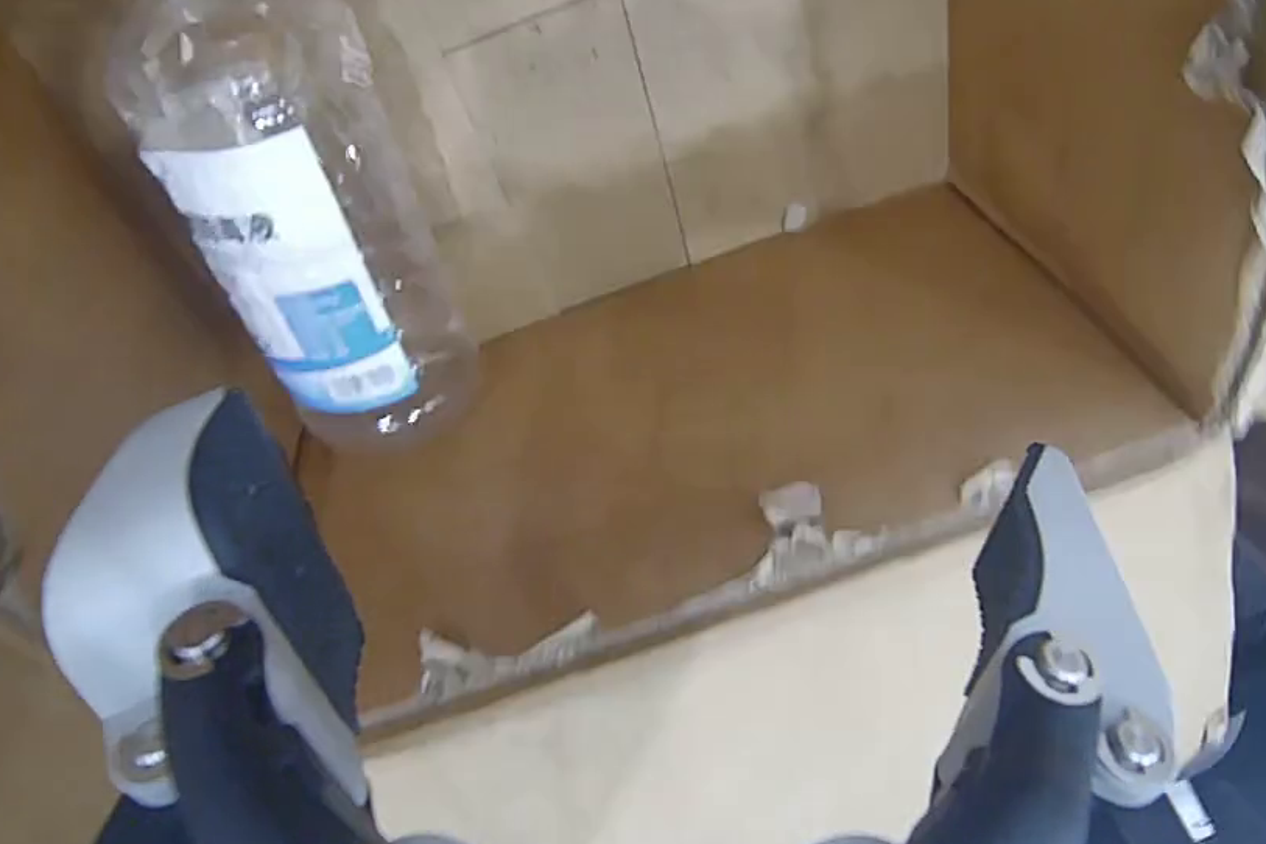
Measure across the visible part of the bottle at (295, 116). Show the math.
Actual size ≈ 6.3 cm
Edges: (164, 186), (371, 77)
Size in the image = √((371 − 164)² + (186 − 77)²) = 234 px
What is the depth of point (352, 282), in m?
0.215
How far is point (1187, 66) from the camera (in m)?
0.160
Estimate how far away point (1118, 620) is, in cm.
9.4
